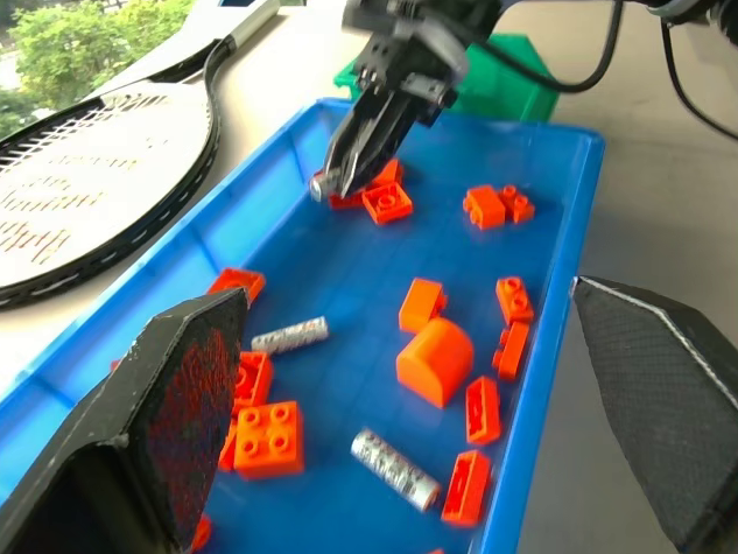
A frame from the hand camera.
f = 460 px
- Guess how far the point at [342, 502] is from the lens. In mm, please. Just the number.
= 211
- Guess how far the point at [81, 261] is from the lens. In mm, please. Just the number.
= 332
- Guess how far the point at [227, 271] is from the lens. In mm, please. Just the number.
= 307
- Guess how far the point at [215, 399] is from the lens. In mm, please. Just the number.
= 81
